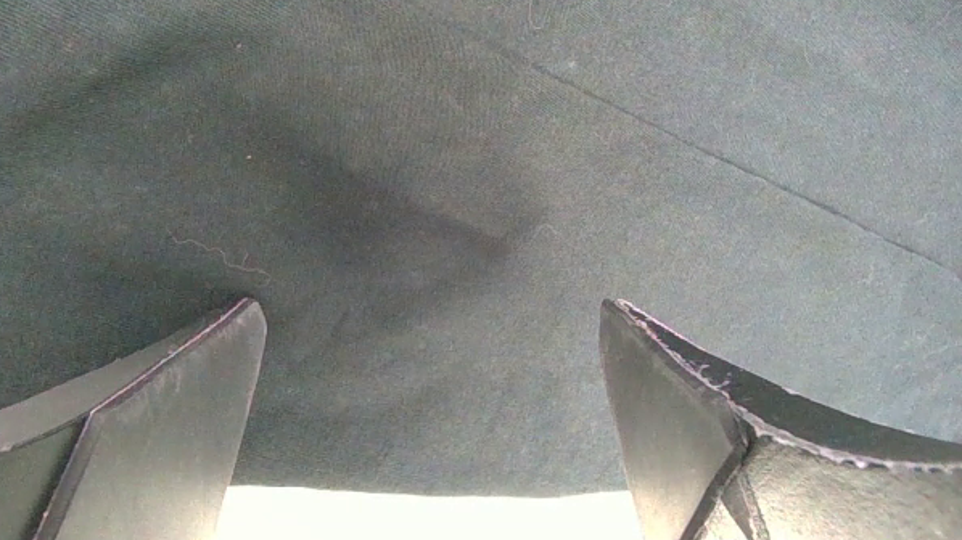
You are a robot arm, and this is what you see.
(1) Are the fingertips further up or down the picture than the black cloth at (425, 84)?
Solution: Down.
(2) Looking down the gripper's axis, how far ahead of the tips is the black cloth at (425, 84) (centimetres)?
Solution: Approx. 3.9 cm.
